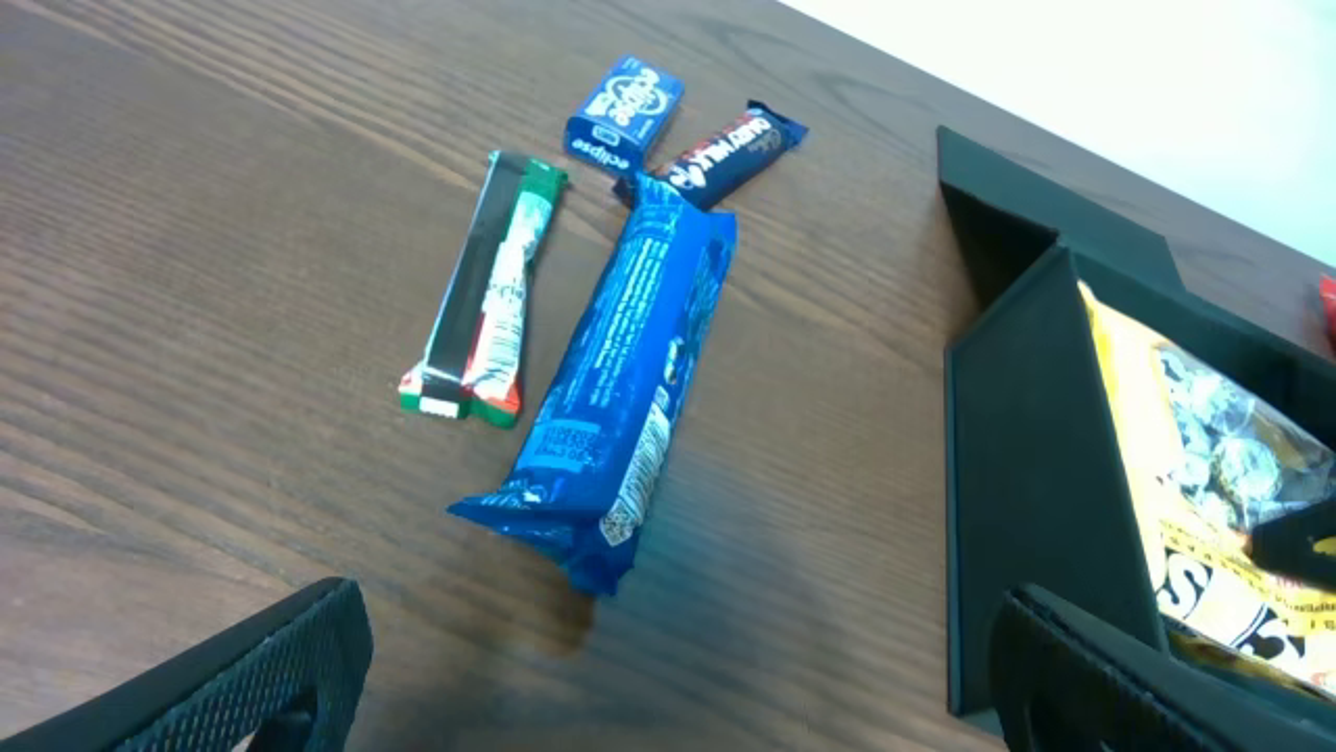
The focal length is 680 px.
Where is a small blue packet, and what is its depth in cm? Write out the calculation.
Position in the image: (614, 126)
Opposite edges: (588, 96), (658, 135)
Apparent size = sqrt((658 - 588)**2 + (135 - 96)**2) = 80 px
Physical size ~ 3.9 cm
Distance = focal length * physical size / apparent size = 680 * 3.9 / 80 = 33.1 cm
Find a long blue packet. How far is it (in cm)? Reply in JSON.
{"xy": [568, 504], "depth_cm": 18.6}
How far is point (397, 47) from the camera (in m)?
0.341
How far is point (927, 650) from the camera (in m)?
0.241
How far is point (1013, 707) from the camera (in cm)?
8.9
